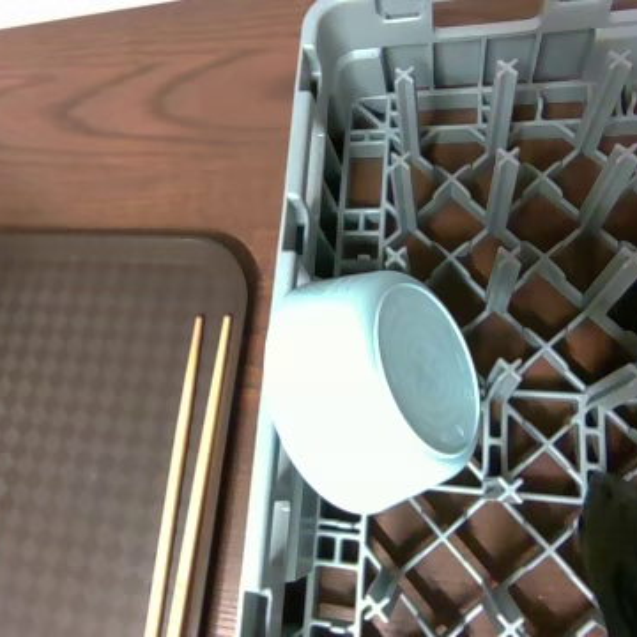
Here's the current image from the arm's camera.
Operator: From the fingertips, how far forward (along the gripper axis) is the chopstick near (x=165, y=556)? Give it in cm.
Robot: 18.9 centimetres
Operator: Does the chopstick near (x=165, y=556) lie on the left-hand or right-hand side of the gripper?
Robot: left
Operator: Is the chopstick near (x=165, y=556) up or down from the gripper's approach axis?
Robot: down
